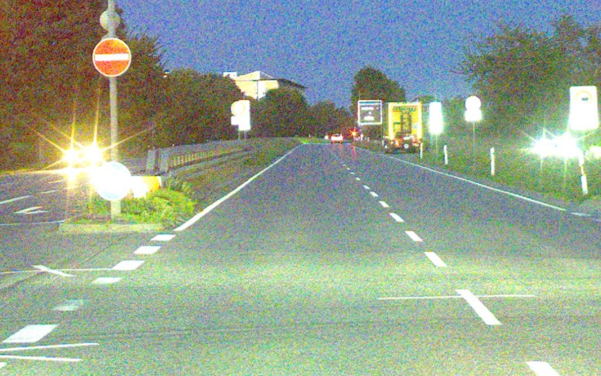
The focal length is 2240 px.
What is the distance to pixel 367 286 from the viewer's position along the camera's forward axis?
2240 cm

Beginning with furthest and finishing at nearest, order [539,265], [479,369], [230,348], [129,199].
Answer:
1. [129,199]
2. [539,265]
3. [230,348]
4. [479,369]

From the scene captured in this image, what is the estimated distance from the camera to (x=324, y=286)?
22326mm

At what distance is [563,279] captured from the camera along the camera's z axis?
23.6m

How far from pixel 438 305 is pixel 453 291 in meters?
1.36

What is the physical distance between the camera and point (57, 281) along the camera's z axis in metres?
23.1

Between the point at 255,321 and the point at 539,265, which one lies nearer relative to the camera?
the point at 255,321

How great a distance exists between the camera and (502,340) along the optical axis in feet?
54.3

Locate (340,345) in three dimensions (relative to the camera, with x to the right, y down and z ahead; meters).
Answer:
(0.29, 1.13, 16.24)

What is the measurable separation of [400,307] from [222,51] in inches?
623

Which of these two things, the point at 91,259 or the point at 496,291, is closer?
the point at 496,291

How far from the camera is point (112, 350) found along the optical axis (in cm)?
1593

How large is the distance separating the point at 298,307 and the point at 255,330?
2.34 m

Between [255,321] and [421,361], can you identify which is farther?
[255,321]

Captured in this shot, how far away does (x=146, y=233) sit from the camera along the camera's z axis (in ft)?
107

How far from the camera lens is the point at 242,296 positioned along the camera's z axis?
21.1m

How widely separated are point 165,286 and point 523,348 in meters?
7.10

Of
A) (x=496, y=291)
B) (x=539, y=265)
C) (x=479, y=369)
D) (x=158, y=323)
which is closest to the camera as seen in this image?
(x=479, y=369)

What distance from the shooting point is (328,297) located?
69.2 ft

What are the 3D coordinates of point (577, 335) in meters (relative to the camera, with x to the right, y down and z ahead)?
(2.11, 1.11, 17.03)

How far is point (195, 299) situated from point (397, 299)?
1859mm

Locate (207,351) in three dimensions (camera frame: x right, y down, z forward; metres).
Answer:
(-0.66, 1.14, 15.77)

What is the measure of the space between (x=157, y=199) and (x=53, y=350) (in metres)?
23.1
